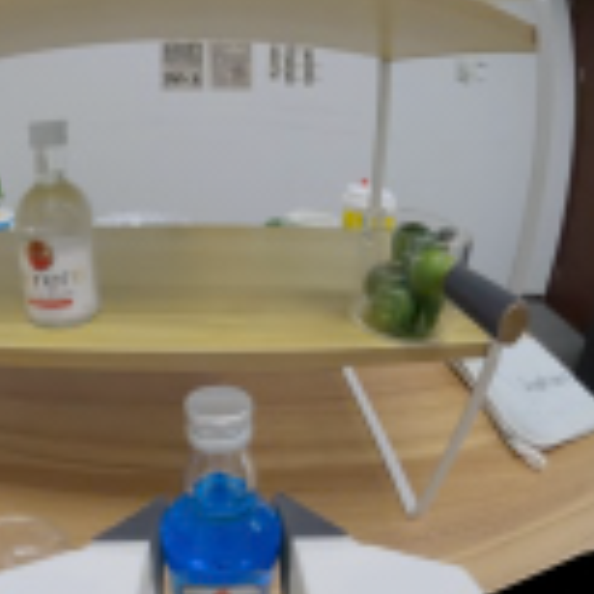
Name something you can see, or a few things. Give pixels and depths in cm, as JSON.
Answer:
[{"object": "blue bottle", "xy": [219, 538], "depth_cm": 9.2}, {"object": "two-tier shelf", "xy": [152, 321], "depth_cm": 19.9}]

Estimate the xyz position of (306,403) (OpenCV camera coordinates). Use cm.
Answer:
(1.2, 10.3, 40.3)

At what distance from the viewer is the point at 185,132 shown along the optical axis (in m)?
1.789

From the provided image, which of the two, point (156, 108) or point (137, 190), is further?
point (137, 190)

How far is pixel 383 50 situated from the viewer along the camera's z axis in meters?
0.284

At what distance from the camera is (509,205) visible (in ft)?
7.711

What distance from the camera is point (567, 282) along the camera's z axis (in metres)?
2.482

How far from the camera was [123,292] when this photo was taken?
0.223 meters

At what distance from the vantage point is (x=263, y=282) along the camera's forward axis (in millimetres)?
257

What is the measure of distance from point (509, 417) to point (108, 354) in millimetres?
377

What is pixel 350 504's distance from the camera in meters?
0.297

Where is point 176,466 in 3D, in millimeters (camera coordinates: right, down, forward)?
(-92, 136, 308)

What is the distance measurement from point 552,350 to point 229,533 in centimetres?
253.3

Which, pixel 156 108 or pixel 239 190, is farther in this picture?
pixel 239 190

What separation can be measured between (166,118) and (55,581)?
1963 millimetres

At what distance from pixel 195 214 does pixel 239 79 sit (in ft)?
2.256

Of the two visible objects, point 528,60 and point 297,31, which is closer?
point 297,31

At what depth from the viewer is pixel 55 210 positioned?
0.158m
